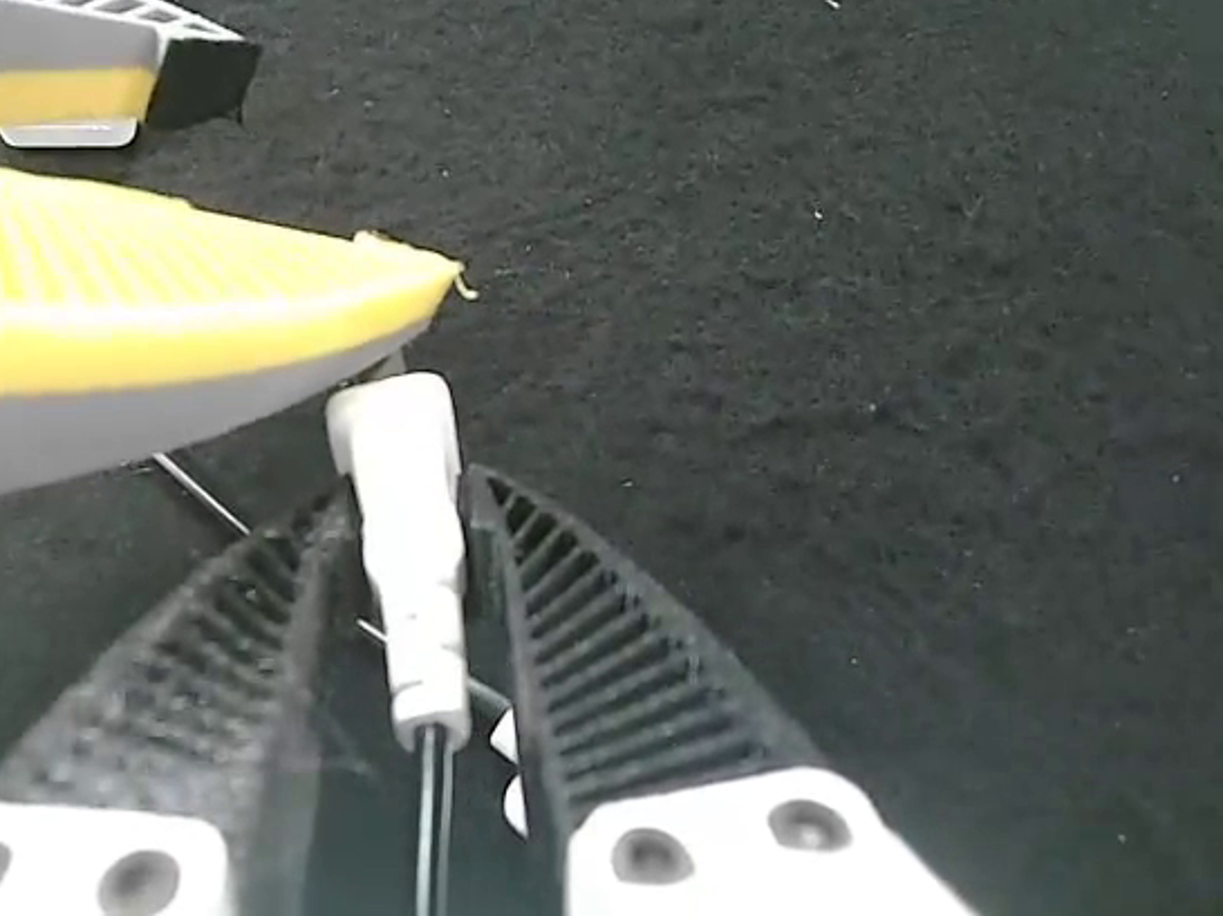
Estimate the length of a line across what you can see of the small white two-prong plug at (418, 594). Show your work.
Physical size ~ 4.0 cm
Edge pixels: (383, 380), (441, 727)
Size in the image = sqrt((441 - 383)**2 + (727 - 380)**2) = 352 px
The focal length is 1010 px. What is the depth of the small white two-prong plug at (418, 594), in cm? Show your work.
Distance = focal length * physical size / size in the image = 1010 * 4.0 / 352 = 11.5 cm
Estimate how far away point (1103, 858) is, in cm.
16.6
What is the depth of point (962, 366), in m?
0.208
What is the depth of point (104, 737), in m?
0.084
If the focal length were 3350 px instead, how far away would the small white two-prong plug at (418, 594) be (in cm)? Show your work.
Distance = focal length * physical size / size in the image = 3350 * 4.0 / 352 = 38.1 cm
